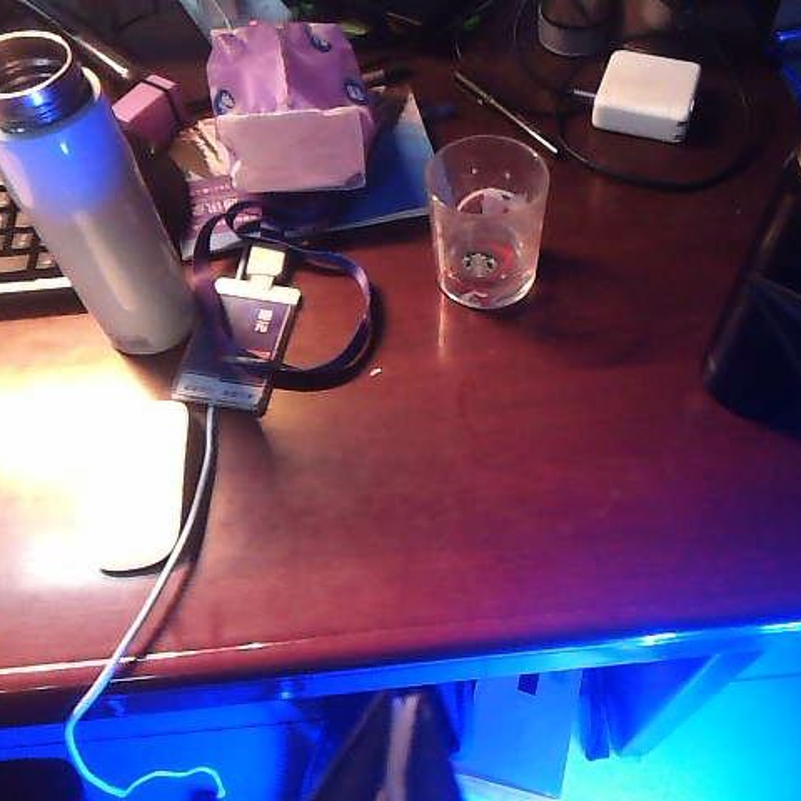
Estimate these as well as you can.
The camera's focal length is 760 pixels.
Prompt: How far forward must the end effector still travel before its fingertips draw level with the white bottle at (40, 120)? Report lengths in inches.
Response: The forward offset of the white bottle at (40, 120) from the gripper's fingertips along the tool axis is 12.7 inches.

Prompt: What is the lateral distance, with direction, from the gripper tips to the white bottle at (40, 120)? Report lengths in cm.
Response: In the left-right direction, the white bottle at (40, 120) is displaced from the claw by 20.5 centimeters to the left.

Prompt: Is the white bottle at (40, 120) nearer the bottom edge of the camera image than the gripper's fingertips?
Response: No.

